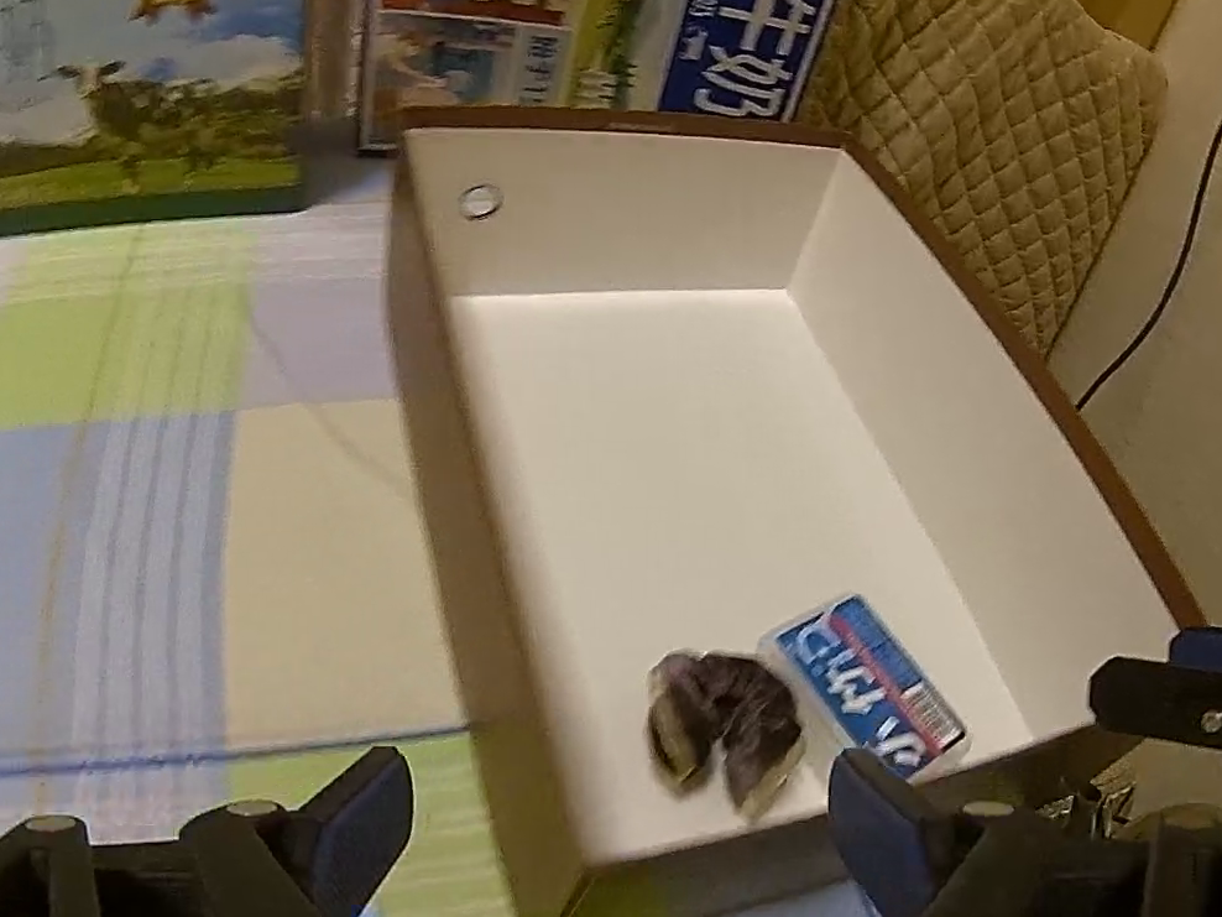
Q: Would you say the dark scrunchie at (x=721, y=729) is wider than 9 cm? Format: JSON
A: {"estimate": false}
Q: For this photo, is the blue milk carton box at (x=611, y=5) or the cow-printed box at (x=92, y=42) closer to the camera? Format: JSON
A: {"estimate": "cow-printed box"}
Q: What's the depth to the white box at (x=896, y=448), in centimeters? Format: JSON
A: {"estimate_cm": 46.6}
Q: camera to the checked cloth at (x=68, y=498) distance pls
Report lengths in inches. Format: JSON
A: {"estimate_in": 14.0}
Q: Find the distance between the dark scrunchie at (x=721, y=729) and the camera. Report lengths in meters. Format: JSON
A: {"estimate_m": 0.327}
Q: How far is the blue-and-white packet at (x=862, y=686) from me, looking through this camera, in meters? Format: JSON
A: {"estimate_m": 0.346}
